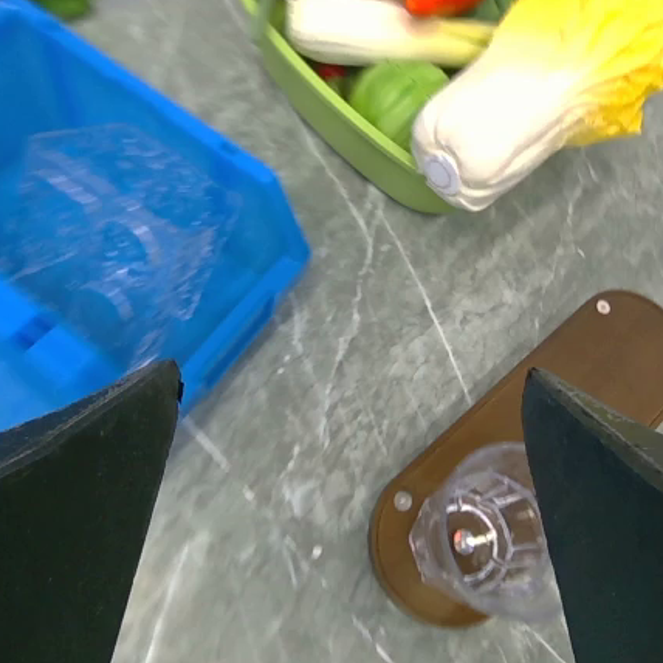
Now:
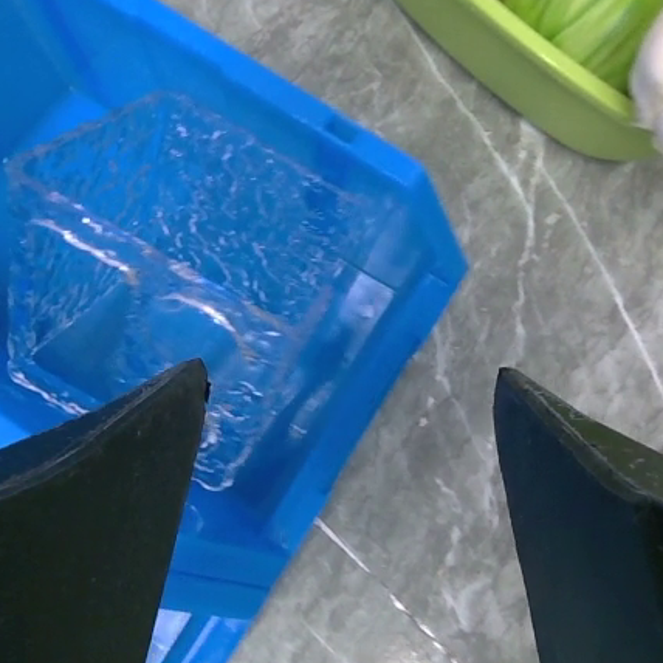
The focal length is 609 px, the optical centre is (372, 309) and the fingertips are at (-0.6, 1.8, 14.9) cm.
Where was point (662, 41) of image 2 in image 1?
[419, 119]
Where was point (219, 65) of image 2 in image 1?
[157, 107]
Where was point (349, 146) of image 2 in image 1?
[231, 157]
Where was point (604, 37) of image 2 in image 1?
[404, 124]
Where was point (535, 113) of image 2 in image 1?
[375, 177]
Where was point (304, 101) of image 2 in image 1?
[207, 131]
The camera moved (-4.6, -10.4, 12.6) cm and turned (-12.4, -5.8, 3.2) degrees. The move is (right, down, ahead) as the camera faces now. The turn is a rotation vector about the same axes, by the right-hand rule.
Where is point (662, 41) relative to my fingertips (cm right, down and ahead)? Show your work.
Match in image 1: (419, 119)
Lens distortion: small
Without the rotation = (419, 119) rotated by (12.4, 5.8, -3.2) degrees = (474, -47)
Parallax in x = 474 - 662 = -188 px
Pixels from centre = 474 - 372 = 102 px
Depth = (focal length × move right - pixels from centre × move ahead) / parallax = (609 × (-4.6) - 102 × 12.6) / (-188) = (-2801.4 - 1285.2) / (-188) = -4086.6 / (-188) = 21.7 cm
Right of the camera ≈ 10.5 cm
Down from the camera ≈ -9.7 cm
From the fingertips = (right, down, depth) - fingertips = (10.5, -9.7, 21.7) - (-0.6, 1.8, 14.9) = (11.1, -11.5, 6.8) cm
Between the fingers? no
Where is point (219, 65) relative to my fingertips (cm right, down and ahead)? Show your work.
Match in image 1: (157, 107)
Lens distortion: small
Without the rotation = (157, 107) rotated by (12.4, 5.8, -3.2) degrees = (191, -31)
Parallax in y = -31 - 65 = -96 px
Pixels from centre = -31 - 309 = -340 px
Depth = (focal length × move down - pixels from centre × move ahead) / parallax = (609 × (-10.4) - (-340) × 12.6) / (-96) = (-6333.6 - (-4284)) / (-96) = -2049.6 / (-96) = 21.3 cm
Right of the camera = (x - centre x) × depth / focal length = (219 - 372) × 21.3 / 609 = -5.4 cm
Down from the camera = (y - centre y) × depth / focal length = (65 - 309) × 21.3 / 609 = -8.5 cm
From the fingertips = (right, down, depth) - fingertips = (-5.4, -8.5, 21.3) - (-0.6, 1.8, 14.9) = (-4.8, -10.3, 6.4) cm
Between the fingers? no
